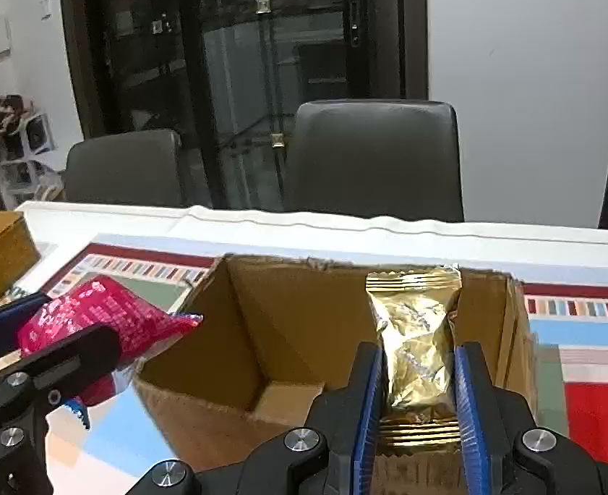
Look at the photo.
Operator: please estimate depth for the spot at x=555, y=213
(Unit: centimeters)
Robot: 129.3 centimeters
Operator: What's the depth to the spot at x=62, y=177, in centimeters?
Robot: 185.0 centimeters
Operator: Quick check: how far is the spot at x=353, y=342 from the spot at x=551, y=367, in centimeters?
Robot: 20.4 centimeters
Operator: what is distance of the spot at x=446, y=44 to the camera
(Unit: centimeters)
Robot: 115.3 centimeters
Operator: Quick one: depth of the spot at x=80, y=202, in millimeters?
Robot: 997 millimeters
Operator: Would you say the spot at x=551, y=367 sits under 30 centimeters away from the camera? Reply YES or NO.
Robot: NO
